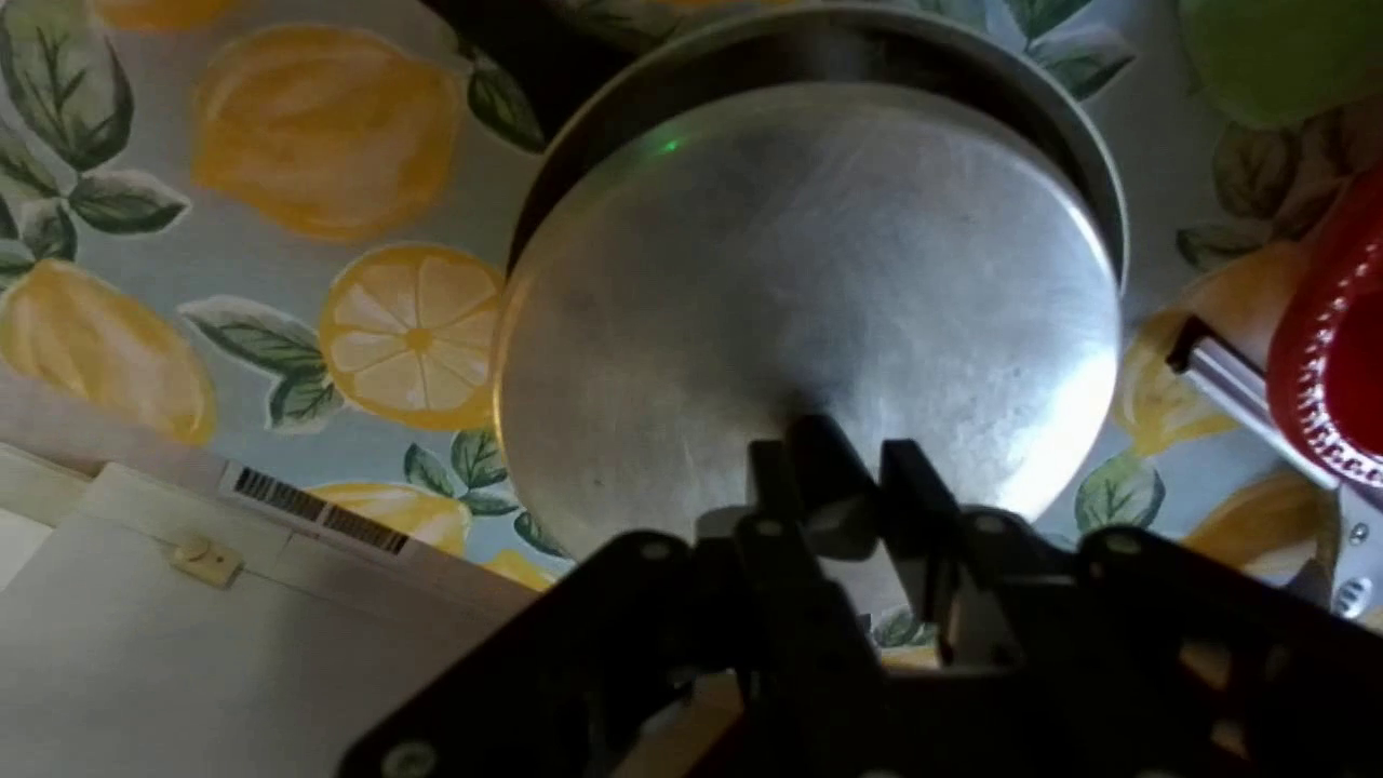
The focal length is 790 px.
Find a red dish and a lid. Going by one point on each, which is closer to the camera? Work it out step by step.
Red dish: pixel (1327, 338), depth ≈ 22.9 cm
Lid: pixel (823, 255), depth ≈ 16.3 cm
Comparison: 16.3 < 22.9
Closer to the camera: lid
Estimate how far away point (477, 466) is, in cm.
32.0
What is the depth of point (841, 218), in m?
0.16
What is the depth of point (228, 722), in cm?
124.1
